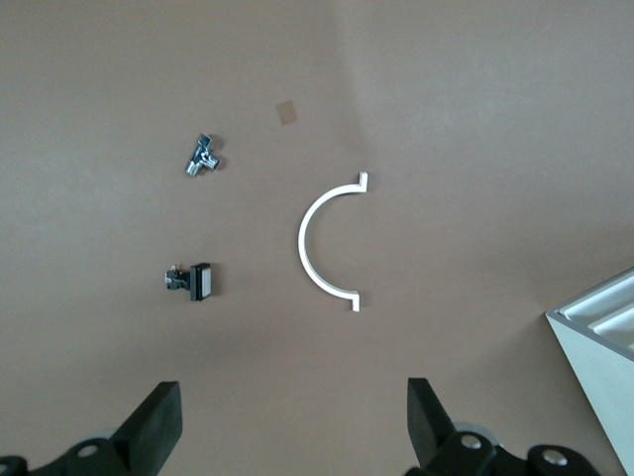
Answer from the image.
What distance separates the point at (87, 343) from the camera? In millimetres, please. about 585 millimetres
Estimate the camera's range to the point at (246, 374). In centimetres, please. about 59.1 centimetres
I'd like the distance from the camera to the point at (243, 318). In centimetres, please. about 57.9 centimetres
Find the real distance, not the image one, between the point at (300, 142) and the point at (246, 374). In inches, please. about 14.1 inches
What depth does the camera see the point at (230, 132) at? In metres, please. about 0.542 metres
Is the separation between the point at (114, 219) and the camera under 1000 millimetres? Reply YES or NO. YES
